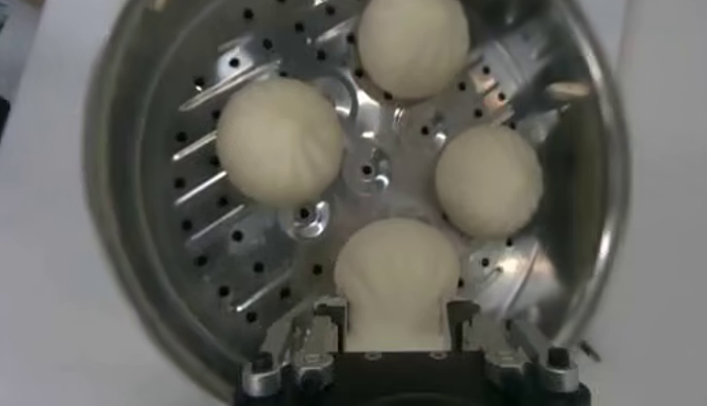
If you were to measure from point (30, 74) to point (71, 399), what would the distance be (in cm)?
27.3

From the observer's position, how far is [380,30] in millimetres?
267

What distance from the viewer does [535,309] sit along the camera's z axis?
0.897ft

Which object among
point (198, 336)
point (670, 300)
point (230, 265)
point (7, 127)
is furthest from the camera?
point (670, 300)

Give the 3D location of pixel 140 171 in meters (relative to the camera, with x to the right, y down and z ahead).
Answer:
(-0.120, -0.018, 0.262)

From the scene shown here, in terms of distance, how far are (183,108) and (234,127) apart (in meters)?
0.05

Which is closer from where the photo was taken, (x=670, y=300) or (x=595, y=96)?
(x=595, y=96)

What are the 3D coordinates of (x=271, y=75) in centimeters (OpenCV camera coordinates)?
(-5.2, -8.1, 29.0)

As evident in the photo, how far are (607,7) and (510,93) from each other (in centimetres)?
30.1

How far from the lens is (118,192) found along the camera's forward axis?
0.22m

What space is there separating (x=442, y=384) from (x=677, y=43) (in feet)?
1.76

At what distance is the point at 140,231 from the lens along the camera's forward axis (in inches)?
9.82

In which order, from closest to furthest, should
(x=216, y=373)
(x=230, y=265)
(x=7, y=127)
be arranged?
(x=216, y=373)
(x=230, y=265)
(x=7, y=127)

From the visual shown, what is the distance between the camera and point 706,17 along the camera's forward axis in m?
0.49

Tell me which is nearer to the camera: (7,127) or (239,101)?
(239,101)

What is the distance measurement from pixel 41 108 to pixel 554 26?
408 millimetres

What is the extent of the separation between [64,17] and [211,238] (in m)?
0.28

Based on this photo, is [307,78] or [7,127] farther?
[7,127]

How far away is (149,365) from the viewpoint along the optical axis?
1.279 feet

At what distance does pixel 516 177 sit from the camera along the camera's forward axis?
0.856ft

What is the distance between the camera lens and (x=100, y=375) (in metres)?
0.38

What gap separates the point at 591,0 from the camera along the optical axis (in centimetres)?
49.8

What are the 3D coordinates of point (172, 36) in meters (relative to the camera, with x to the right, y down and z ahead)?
(-0.104, -0.097, 0.267)
